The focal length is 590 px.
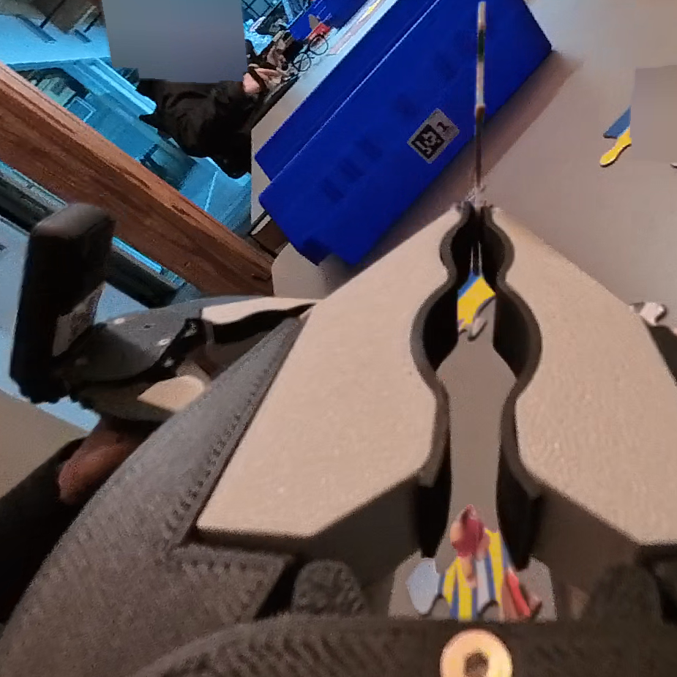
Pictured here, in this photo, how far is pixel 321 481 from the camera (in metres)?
0.075

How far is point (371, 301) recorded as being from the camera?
0.101 metres

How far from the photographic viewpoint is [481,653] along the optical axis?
2.15 inches

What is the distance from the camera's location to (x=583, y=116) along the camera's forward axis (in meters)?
0.360

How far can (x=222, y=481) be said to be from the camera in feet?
0.255

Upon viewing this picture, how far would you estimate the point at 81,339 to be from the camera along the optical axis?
15.56 inches
